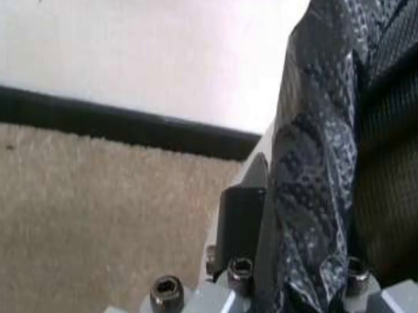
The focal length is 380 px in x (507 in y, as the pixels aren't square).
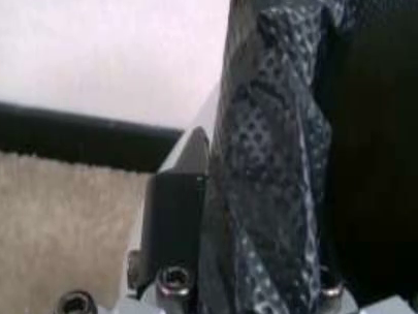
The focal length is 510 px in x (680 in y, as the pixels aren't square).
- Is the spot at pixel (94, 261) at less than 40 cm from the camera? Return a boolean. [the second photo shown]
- false
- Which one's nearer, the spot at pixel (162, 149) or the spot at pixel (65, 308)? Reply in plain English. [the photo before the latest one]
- Comparing how far the spot at pixel (162, 149) and the spot at pixel (65, 308) are from the camera, the nearer is the spot at pixel (65, 308).
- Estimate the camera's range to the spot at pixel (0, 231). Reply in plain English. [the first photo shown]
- From where the picture was taken, the spot at pixel (0, 231) is about 48.7 cm away.
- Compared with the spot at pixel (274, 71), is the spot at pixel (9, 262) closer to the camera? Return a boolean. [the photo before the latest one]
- true
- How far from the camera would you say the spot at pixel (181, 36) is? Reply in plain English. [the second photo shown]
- The spot at pixel (181, 36) lies at roughly 53.2 cm from the camera.
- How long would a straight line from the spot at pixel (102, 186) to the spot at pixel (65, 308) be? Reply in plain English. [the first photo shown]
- Measured in 3D, the distance from the spot at pixel (102, 186) to the spot at pixel (65, 308) is 13.8 cm.
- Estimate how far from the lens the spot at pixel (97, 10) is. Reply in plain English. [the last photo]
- The spot at pixel (97, 10) appears at a camera distance of 50.1 cm.
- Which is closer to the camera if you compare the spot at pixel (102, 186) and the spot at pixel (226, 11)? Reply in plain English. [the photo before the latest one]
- The spot at pixel (102, 186) and the spot at pixel (226, 11) differ in depth, and the closer of them is the spot at pixel (226, 11).
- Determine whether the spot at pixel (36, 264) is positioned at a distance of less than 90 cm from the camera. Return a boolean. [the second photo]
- true
